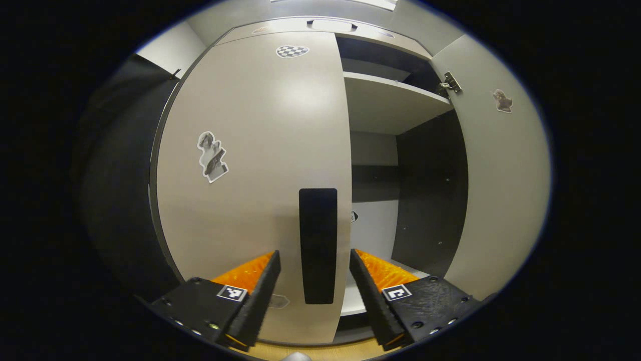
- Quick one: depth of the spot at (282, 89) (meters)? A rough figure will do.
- 0.15 meters, roughly.
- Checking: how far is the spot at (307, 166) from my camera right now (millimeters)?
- About 159 millimeters.
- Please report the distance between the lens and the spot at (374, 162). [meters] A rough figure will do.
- Around 0.44 meters.
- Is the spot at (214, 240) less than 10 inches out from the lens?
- Yes
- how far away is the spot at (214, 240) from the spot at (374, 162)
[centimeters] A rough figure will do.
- Just about 43 centimeters.
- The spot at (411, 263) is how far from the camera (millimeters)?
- Estimated at 332 millimeters.
